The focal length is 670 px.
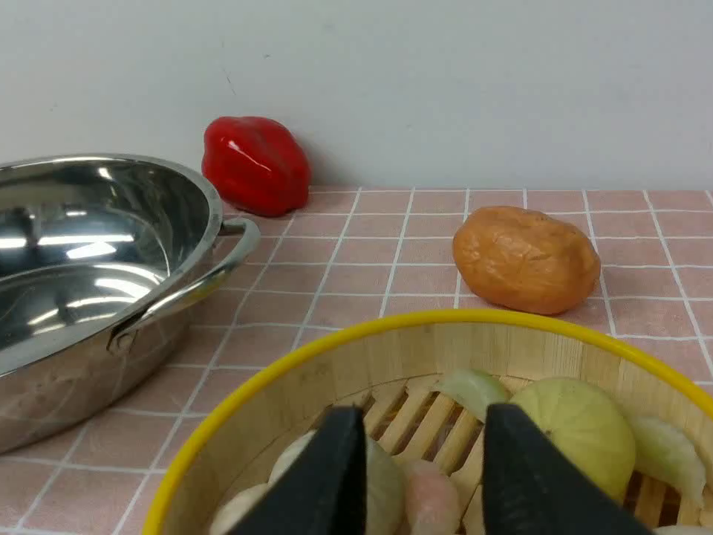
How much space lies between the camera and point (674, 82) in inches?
17.65

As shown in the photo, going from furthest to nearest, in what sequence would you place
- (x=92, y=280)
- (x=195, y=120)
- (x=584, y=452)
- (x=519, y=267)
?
1. (x=195, y=120)
2. (x=92, y=280)
3. (x=519, y=267)
4. (x=584, y=452)

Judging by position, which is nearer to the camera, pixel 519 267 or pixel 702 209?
pixel 519 267

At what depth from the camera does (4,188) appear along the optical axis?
1.439 ft

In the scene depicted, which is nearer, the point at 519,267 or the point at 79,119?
the point at 519,267

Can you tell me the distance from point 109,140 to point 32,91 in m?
0.070

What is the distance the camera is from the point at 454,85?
48.4cm

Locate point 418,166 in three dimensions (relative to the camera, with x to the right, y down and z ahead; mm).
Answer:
(49, -80, 531)

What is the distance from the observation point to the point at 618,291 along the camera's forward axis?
1.269 feet

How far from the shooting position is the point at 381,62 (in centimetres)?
48.6

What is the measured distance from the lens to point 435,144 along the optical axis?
0.516m

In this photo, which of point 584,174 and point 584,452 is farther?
point 584,174

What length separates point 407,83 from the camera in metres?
0.492

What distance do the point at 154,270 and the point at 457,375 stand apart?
0.220 meters

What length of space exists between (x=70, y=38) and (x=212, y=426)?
1.309 feet

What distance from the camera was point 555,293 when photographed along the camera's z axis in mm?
352

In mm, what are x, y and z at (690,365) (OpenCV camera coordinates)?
(167, 49, 330)

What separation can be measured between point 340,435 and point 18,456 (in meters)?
0.291

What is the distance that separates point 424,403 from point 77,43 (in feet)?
1.341

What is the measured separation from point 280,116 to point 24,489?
32.2cm

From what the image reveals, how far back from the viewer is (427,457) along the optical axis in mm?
276

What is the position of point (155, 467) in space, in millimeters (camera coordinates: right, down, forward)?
(-93, 93, 315)

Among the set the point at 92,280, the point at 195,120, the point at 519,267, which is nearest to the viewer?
the point at 519,267
